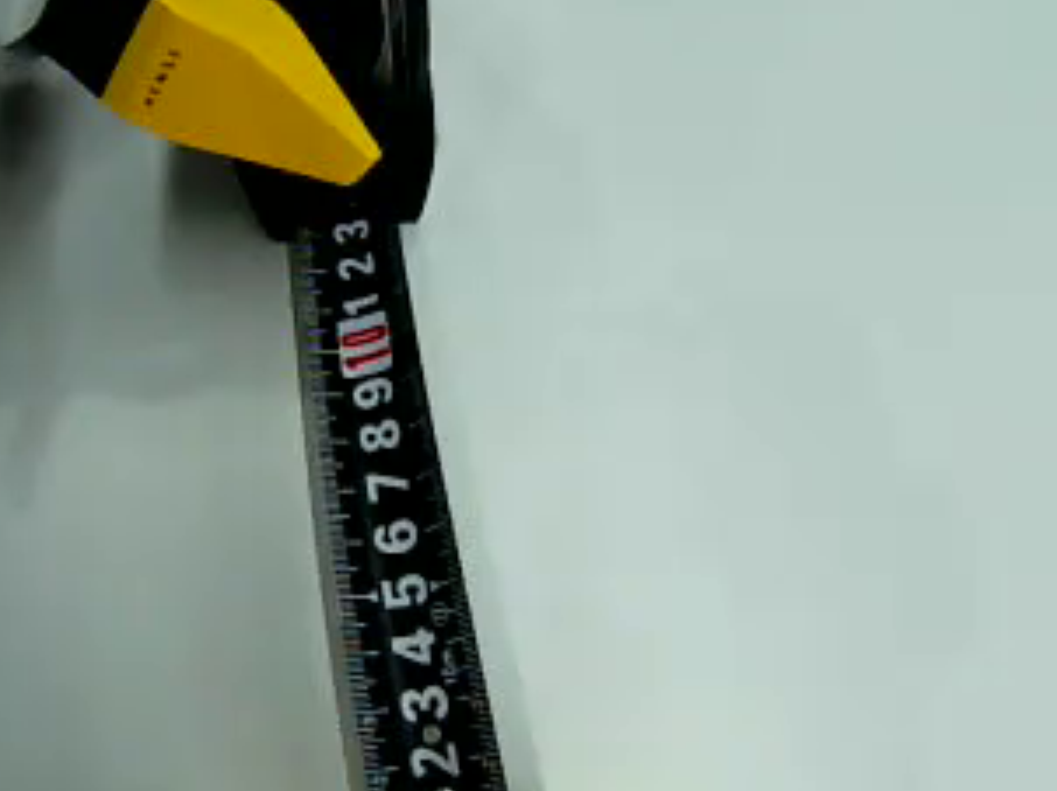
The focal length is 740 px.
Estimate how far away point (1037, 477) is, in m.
0.149
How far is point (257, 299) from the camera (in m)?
0.160
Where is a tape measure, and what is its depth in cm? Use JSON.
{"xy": [397, 614], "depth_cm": 11.9}
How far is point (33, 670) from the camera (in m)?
0.132
